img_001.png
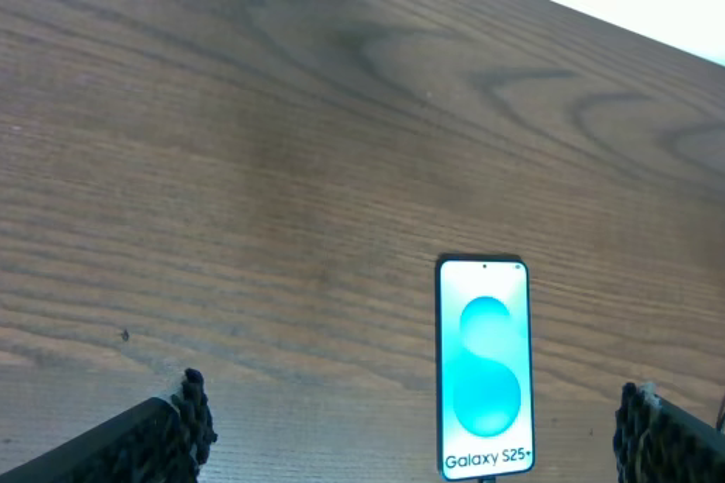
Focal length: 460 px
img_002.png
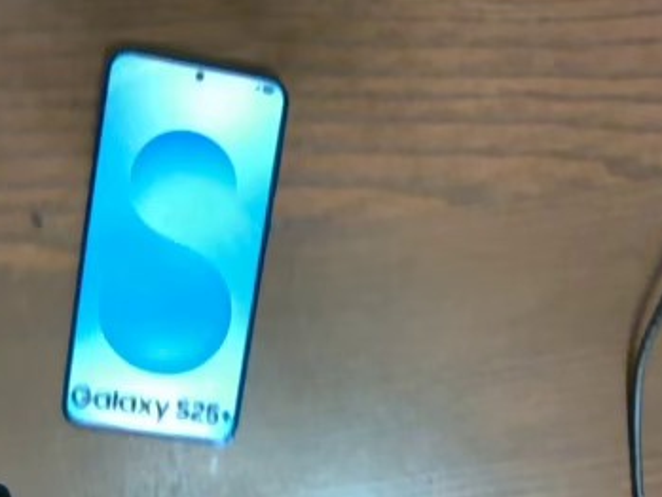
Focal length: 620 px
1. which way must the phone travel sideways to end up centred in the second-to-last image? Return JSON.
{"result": "left"}
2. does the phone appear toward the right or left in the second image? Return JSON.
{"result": "left"}
